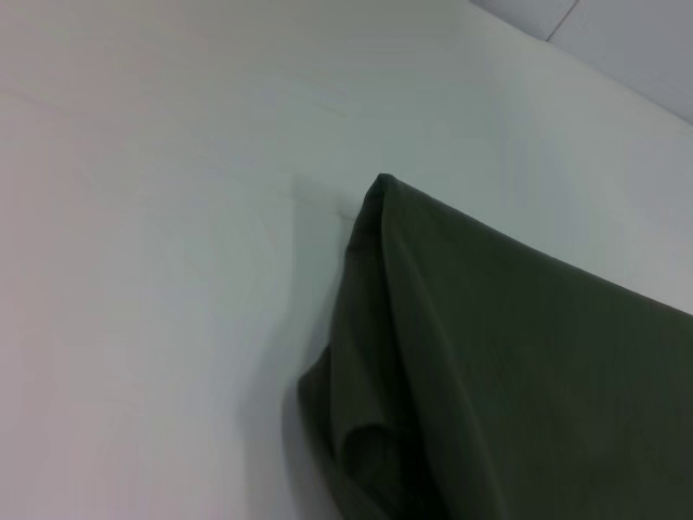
Question: in the picture how much farther away the shirt located at 509,368 is than the worktop located at 153,270
[m] Return JSON.
Answer: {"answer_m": 0.068}

Question: Could you check which is nearer to the camera, the spot at pixel 642,53 or the spot at pixel 430,66? Return JSON.
Answer: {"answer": "spot at pixel 430,66"}

Question: Is the spot at pixel 369,360 nearer than 0.1 m to the camera or not? Return JSON.
Answer: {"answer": false}

